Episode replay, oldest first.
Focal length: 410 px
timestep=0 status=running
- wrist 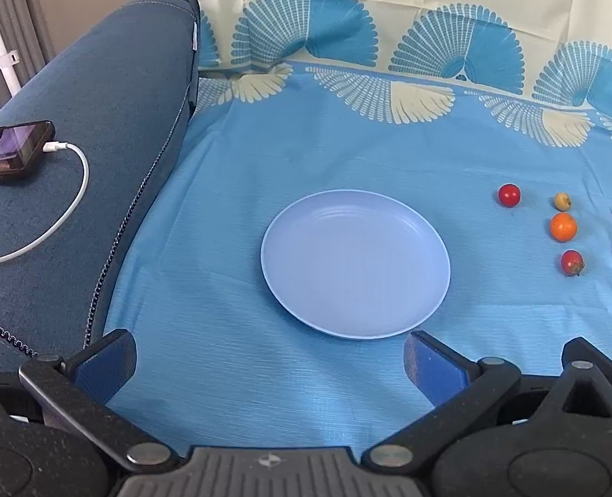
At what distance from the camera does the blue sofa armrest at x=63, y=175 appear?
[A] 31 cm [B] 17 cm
A

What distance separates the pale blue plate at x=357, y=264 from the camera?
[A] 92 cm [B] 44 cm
B

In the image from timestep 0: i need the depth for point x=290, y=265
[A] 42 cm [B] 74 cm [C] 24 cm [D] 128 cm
A

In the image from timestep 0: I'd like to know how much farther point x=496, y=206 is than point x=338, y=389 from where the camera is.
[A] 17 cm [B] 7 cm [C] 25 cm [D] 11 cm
A

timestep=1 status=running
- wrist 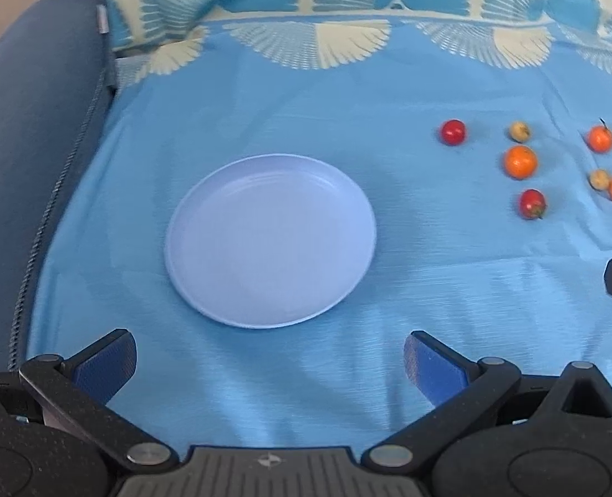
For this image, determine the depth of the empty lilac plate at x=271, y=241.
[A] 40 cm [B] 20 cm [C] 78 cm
A

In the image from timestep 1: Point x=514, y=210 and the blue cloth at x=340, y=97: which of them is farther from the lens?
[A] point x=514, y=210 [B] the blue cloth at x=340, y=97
B

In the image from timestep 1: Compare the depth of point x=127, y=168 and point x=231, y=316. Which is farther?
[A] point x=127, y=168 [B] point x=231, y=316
A

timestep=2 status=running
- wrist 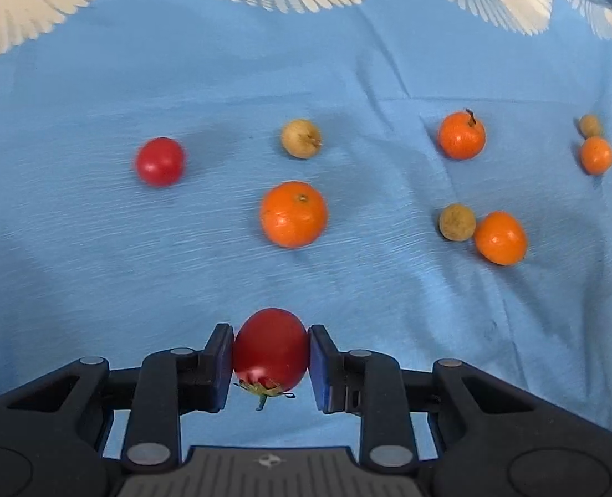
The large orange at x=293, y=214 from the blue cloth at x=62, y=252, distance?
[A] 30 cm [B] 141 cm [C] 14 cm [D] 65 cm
C

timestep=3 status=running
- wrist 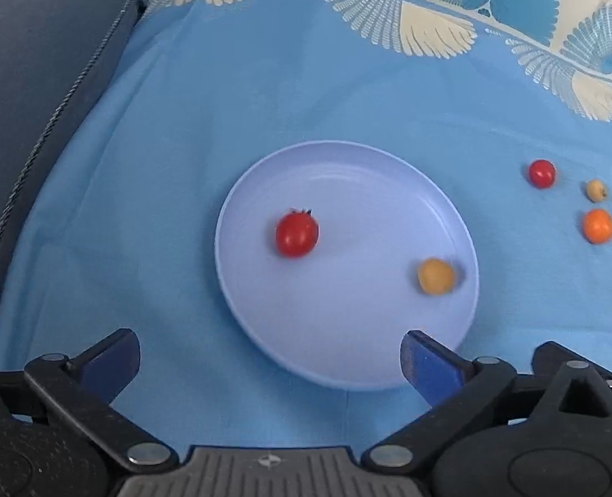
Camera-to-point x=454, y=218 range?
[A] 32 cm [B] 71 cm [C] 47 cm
A

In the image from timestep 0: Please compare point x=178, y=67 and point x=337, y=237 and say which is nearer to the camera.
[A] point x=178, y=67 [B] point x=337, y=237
B

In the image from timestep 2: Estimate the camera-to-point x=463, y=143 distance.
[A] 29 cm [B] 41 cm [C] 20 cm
A

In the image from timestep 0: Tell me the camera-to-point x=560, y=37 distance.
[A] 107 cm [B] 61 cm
B

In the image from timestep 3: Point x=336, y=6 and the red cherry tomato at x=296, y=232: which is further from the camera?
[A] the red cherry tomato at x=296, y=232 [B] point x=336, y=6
B

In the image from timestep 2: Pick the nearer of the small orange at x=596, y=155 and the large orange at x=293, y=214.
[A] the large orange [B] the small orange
A

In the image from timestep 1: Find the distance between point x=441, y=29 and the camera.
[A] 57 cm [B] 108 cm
A

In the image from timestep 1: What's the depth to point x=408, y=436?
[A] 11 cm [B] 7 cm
B

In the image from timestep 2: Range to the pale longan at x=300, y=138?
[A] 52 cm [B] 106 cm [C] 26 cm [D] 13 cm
C

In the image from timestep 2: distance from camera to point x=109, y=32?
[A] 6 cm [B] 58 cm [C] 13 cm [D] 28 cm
D

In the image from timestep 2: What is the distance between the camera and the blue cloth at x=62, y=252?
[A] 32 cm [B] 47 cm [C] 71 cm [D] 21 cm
D

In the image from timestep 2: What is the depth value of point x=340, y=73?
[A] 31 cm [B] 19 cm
A

